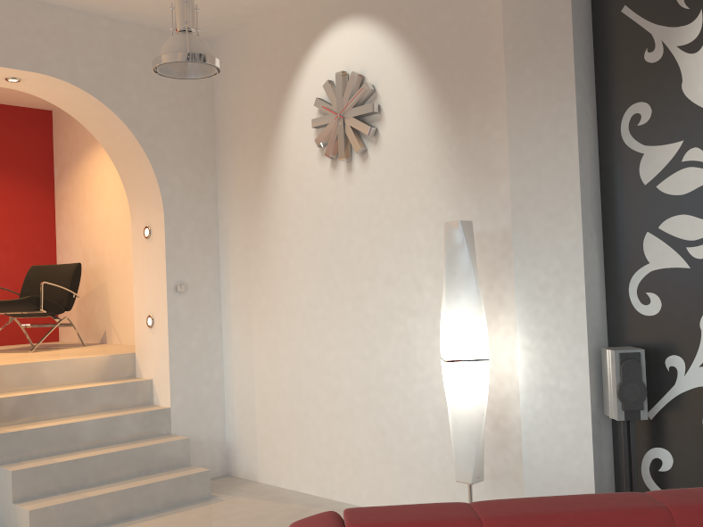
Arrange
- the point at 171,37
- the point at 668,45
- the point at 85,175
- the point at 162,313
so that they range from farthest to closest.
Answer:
1. the point at 85,175
2. the point at 162,313
3. the point at 171,37
4. the point at 668,45

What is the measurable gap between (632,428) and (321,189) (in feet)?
8.73

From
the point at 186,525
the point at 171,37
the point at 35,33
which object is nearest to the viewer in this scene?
the point at 171,37

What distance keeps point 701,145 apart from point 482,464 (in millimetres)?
1907

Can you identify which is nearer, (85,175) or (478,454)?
(478,454)

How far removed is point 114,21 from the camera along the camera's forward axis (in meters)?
5.80

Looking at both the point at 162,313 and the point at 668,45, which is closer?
the point at 668,45

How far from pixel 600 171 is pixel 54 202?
20.8 ft

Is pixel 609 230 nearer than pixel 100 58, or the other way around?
pixel 609 230

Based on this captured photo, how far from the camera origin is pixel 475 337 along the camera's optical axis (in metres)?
4.08

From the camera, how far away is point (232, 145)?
6.22m

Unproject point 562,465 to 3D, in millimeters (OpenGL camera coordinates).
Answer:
(1050, -1004, -3952)

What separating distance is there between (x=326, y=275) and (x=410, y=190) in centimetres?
94

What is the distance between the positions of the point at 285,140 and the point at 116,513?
2800mm

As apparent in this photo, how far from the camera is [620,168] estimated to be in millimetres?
3943

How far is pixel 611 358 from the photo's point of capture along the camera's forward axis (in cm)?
372

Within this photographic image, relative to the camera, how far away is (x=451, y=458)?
4.70 meters

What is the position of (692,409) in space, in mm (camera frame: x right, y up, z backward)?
(1584, -679, -3696)

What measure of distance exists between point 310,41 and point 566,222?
2.52 metres

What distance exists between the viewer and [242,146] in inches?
241

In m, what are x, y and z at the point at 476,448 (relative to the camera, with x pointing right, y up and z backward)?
(0.65, -0.96, -4.08)

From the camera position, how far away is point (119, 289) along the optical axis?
24.7 ft

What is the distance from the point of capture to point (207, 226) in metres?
6.28
